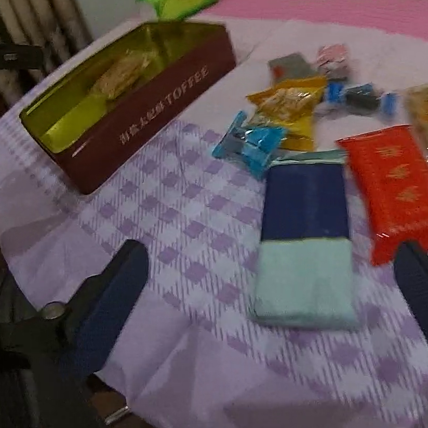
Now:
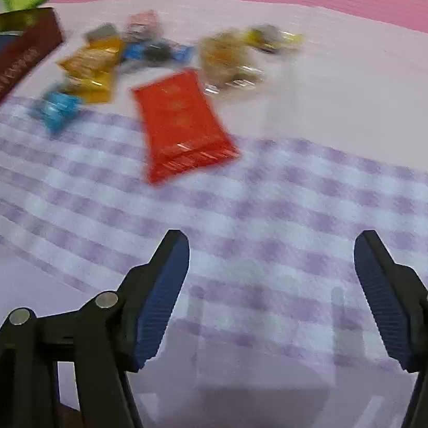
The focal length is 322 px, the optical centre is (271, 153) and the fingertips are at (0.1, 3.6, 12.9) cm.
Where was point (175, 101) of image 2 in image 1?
[395, 165]
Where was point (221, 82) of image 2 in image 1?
out of view
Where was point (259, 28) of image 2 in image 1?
out of view
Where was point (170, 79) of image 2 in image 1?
[384, 137]
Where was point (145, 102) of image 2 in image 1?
[358, 160]
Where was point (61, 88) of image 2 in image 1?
[250, 125]
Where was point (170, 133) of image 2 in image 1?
[395, 205]
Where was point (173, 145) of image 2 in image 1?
[401, 221]
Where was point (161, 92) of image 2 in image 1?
[378, 153]
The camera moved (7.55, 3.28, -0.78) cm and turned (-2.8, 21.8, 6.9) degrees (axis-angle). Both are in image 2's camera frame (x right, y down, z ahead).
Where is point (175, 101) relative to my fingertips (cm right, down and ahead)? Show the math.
Match in image 1: (395, 165)
Lens distortion: too large to triangulate
Depth: about 23.3 cm
Right of the camera: about -7.3 cm
Down from the camera: about -4.0 cm
Offset = (right, down, depth) - fingertips = (-7.3, -4.0, 23.3) - (0.1, 3.6, 12.9) = (-7.4, -7.6, 10.4) cm
If I closed now, would that point be between the fingertips? no
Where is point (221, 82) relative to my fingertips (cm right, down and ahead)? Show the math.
Match in image 1: out of view, so can't triangulate
Depth: about 25.6 cm
Right of the camera: about -4.1 cm
Down from the camera: about -5.8 cm
Offset = (right, down, depth) - fingertips = (-4.1, -5.8, 25.6) - (0.1, 3.6, 12.9) = (-4.2, -9.4, 12.7) cm
If I closed now, would that point be between the fingertips? no
